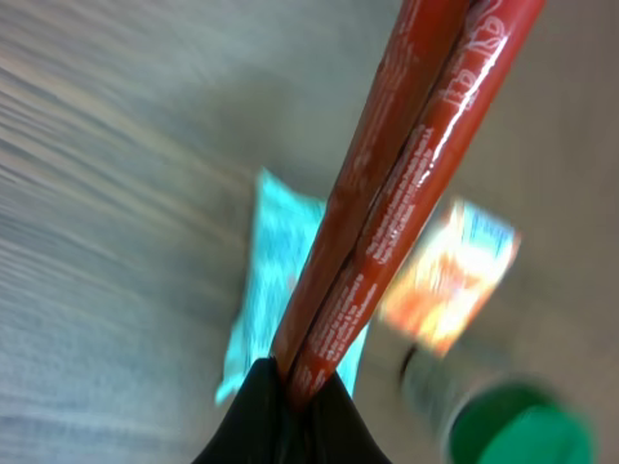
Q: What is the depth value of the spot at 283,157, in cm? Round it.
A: The depth is 22 centimetres.
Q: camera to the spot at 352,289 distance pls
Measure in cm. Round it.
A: Depth: 7 centimetres.
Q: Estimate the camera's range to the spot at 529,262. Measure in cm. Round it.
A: Approximately 27 centimetres.
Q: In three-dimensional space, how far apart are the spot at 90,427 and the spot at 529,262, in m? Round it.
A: Roughly 0.29 metres.
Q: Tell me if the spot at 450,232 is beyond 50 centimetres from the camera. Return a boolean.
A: false
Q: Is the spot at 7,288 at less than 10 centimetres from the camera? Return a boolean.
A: false
